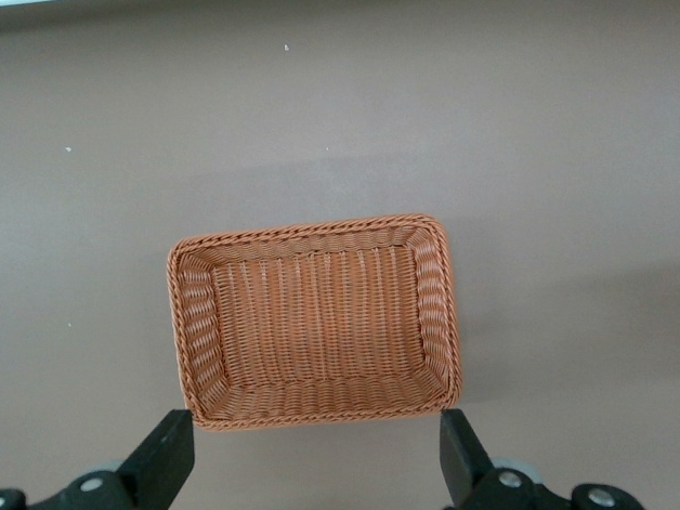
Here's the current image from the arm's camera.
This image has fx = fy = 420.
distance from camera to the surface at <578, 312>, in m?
approx. 0.54 m
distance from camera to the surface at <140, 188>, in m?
approx. 0.56 m
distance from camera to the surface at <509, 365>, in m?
approx. 0.55 m
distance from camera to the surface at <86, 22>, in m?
approx. 0.56 m
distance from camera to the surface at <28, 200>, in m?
approx. 0.57 m
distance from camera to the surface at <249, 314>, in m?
approx. 0.56 m
